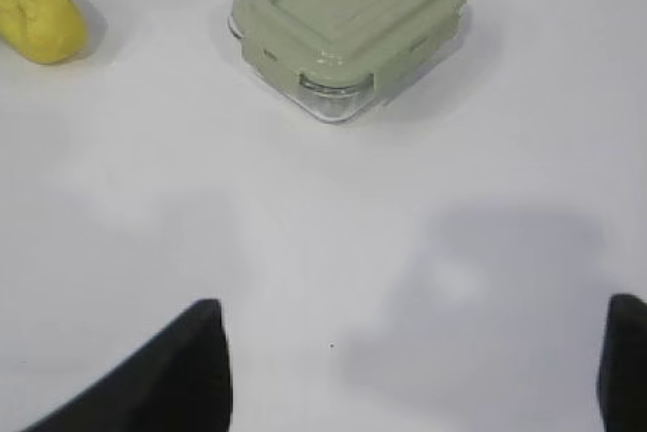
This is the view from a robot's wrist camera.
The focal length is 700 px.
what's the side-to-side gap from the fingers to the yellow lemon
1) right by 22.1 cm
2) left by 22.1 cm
2
